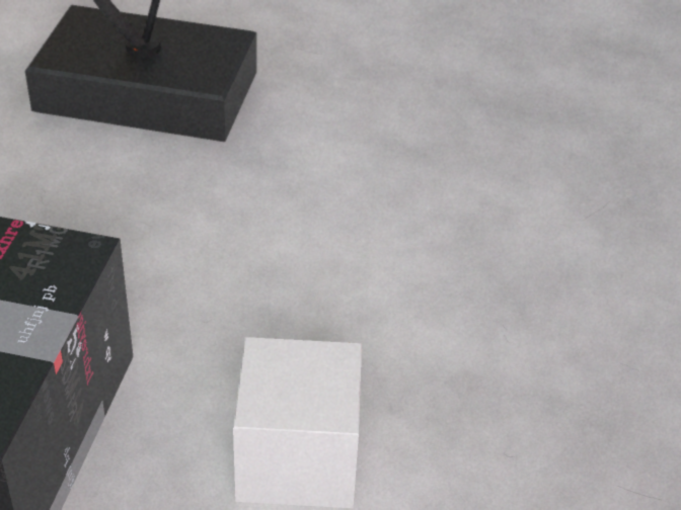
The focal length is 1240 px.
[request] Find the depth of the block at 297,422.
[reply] Its depth is about 19.7 inches.
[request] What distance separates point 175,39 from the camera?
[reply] Depth: 28.8 inches.
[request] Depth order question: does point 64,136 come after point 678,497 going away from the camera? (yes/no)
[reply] yes
